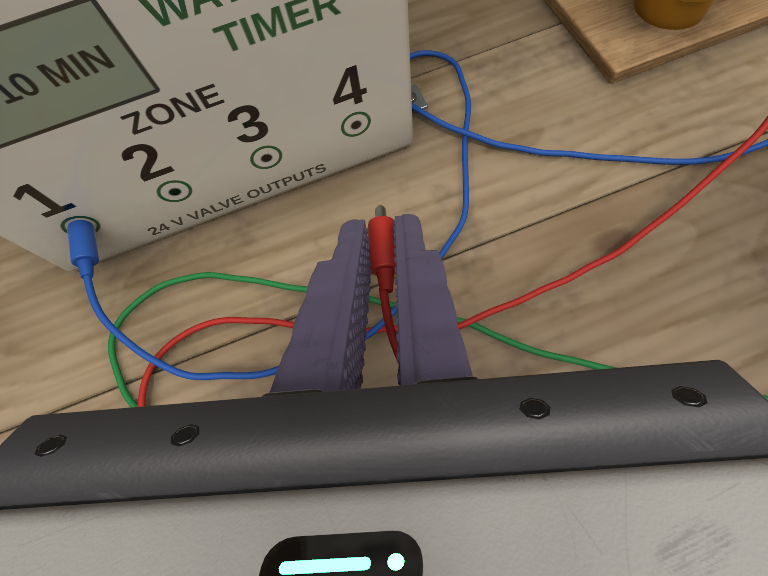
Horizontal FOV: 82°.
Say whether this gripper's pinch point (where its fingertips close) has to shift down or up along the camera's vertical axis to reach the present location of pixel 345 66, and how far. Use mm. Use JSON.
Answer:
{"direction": "up", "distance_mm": 98}

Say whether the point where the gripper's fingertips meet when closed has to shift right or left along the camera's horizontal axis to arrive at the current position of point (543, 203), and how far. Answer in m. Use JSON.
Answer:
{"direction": "right", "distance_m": 0.107}

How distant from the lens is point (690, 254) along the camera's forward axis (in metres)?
0.272

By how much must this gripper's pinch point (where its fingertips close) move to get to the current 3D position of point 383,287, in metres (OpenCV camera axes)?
(0.000, 0.022, -0.008)

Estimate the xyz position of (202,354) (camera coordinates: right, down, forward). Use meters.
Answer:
(-0.115, 0.042, 0.278)

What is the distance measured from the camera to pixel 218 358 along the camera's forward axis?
0.274 metres

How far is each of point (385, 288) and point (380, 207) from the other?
4.3cm

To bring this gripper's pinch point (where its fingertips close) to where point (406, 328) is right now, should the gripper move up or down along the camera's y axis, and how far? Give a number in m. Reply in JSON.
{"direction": "down", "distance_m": 0.033}

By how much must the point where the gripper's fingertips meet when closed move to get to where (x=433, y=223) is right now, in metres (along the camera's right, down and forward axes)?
(0.034, -0.021, 0.088)

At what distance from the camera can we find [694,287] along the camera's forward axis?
26.5 centimetres

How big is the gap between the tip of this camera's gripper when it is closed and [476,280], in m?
0.094

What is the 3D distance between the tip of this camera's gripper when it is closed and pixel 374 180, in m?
0.118

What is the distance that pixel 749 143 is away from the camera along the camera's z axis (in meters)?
0.249

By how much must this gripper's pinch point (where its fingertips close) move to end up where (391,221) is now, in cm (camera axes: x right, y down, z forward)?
(0.4, -1.0, 0.2)

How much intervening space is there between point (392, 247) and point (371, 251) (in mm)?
10

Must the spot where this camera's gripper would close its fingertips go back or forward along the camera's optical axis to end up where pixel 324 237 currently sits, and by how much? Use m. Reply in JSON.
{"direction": "forward", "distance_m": 0.092}

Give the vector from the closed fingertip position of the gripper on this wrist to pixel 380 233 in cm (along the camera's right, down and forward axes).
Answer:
(-0.1, -0.3, -0.2)

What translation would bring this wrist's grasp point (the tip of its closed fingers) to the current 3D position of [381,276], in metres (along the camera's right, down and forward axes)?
(-0.001, 0.017, -0.006)

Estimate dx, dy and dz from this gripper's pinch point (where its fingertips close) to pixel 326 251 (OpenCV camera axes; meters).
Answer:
(-0.038, -0.002, 0.088)
